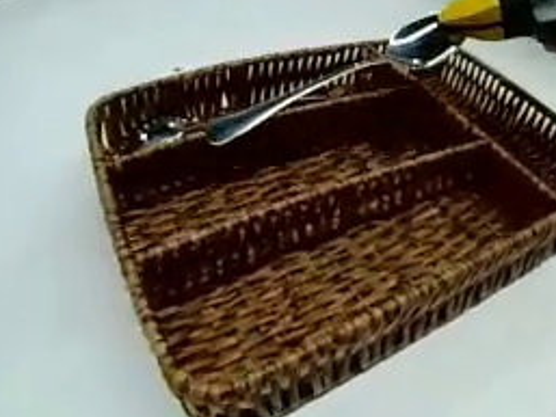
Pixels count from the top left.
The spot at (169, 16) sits 22.9 inches from the camera.
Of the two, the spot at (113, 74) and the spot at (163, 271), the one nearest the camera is the spot at (163, 271).
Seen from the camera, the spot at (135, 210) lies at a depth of 11.8 inches.
